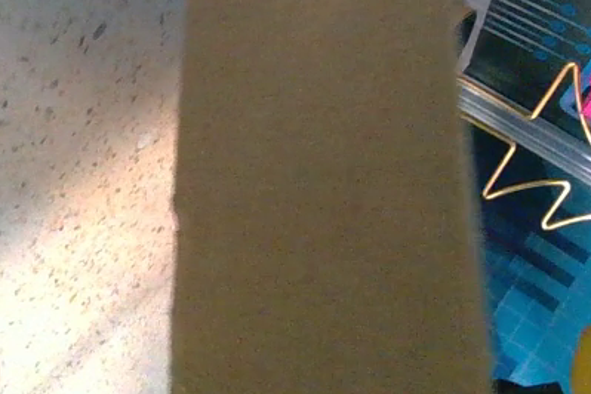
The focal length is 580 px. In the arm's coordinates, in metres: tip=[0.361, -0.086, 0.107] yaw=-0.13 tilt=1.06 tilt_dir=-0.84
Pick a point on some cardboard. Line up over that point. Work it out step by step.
Cardboard: pixel (334, 360)
Where the gripper would land: (266, 342)
Error right in the image ≈ 0.004 m
Error up in the image ≈ 0.003 m
Image right, in the arm's axes = (cos(yaw), sin(yaw)) = (cos(-0.13), sin(-0.13)) = (0.992, -0.130)
Image up, in the arm's axes = (-sin(yaw), cos(yaw)) = (0.130, 0.992)
Move = error right · image right + error up · image up = 0.004 · (0.992, -0.130) + 0.003 · (0.130, 0.992) = (0.004, 0.002) m
New position = tip + move = (0.361, -0.086) + (0.004, 0.002) = (0.365, -0.084) m
Distance to move = √(0.004² + 0.002²) = 0.004 m
Already lined up (within 0.02 m)? 0.004 < 0.02, so yes
